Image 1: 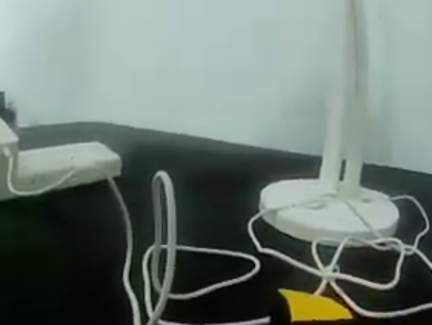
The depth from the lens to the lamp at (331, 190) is 305 millimetres.
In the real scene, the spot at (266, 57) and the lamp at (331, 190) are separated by 404 millimetres, point to point.
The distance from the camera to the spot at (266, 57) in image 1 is 636 millimetres.
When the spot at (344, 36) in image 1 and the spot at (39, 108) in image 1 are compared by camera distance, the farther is the spot at (39, 108) in image 1.
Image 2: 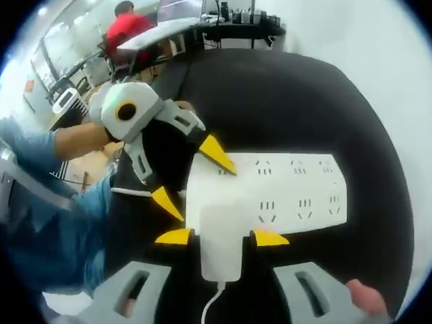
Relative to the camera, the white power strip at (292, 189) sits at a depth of 158 millimetres.
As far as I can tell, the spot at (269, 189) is 161 millimetres from the camera.
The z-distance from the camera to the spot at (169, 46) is 1537 millimetres.
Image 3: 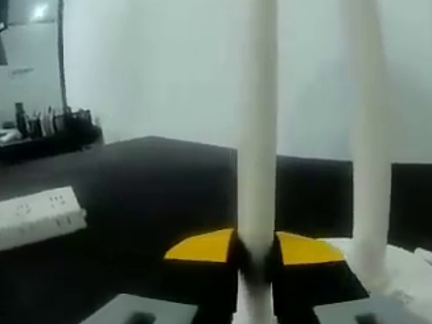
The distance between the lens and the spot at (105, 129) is 1387 millimetres.
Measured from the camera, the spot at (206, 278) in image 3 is 85 millimetres away.
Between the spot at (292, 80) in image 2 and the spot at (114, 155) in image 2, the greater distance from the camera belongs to the spot at (114, 155) in image 2.
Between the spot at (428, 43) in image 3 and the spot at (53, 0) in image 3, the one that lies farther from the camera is the spot at (53, 0) in image 3.
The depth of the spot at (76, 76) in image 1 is 996 millimetres.
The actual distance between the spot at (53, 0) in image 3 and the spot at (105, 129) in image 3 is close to 1935 millimetres.
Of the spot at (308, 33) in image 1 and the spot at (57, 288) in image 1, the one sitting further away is the spot at (308, 33) in image 1.
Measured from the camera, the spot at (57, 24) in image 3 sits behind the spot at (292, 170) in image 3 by 1843 millimetres.
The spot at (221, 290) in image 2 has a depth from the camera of 123 millimetres.
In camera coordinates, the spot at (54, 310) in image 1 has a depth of 140 millimetres.
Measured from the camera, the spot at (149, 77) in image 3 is 846 millimetres away.
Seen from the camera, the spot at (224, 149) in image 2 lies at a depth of 221 millimetres.
